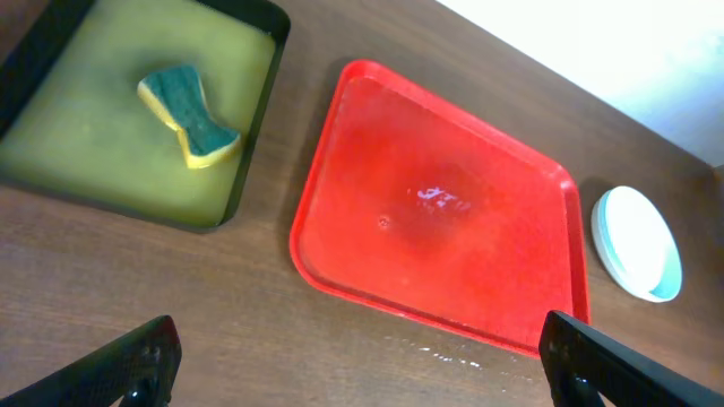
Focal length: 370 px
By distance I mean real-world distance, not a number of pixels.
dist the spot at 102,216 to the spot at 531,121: 60.7 centimetres
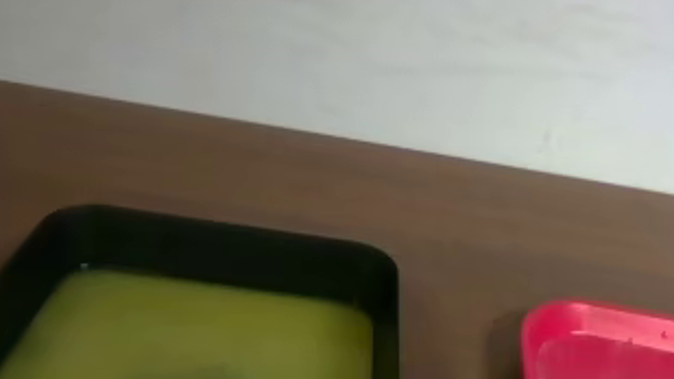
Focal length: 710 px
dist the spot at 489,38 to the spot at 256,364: 35.7 centimetres
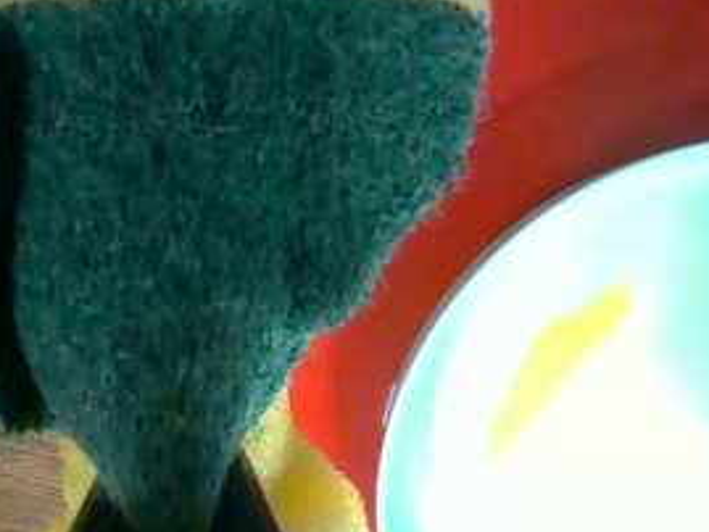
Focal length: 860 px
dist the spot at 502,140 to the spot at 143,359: 18.2 centimetres
